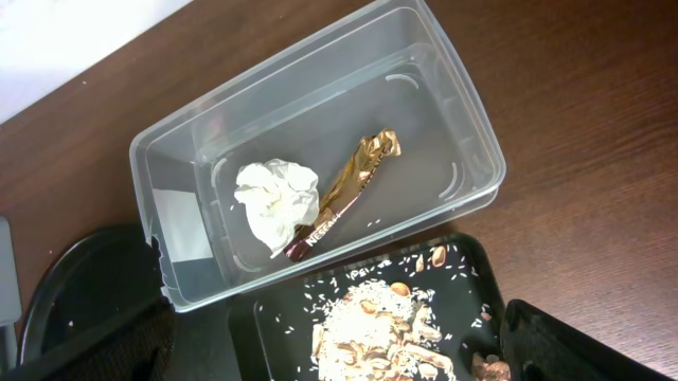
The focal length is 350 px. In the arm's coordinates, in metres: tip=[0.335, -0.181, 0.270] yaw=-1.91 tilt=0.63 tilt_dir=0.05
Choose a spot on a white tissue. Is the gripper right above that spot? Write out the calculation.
White tissue: pixel (277, 192)
Spot straight below the gripper: (407, 261)
Gap right in the image: about -0.127 m
Gap up in the image: about 0.069 m
Image right, in the arm's axes = (cos(yaw), sin(yaw)) = (cos(-1.91), sin(-1.91)) = (-0.333, -0.943)
Image up, in the arm's axes = (-sin(yaw), cos(yaw)) = (0.943, -0.333)
Move = gap right * image right + gap up * image up = -0.127 * (-0.333, -0.943) + 0.069 * (0.943, -0.333) = (0.107, 0.097) m
Goal = tip + move = (0.335, -0.181) + (0.107, 0.097) = (0.442, -0.084) m
Length of the move = sqrt(0.107^2 + 0.097^2) = 0.144 m
Lined up (within 0.02 m)? 0.144 >= 0.02, so no
